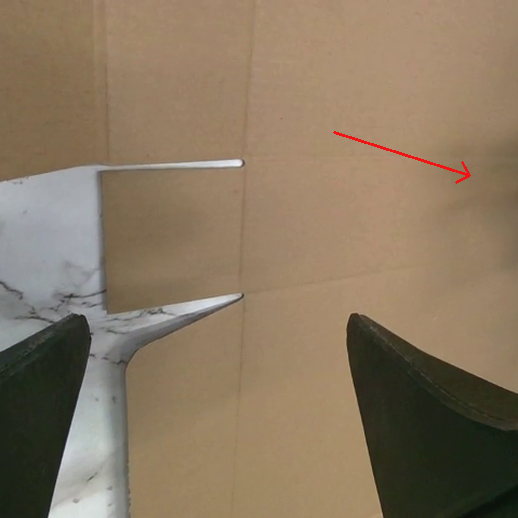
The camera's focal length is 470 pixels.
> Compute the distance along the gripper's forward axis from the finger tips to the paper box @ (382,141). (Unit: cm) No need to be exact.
approx. 11 centimetres
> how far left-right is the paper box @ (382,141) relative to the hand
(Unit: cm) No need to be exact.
8 centimetres right
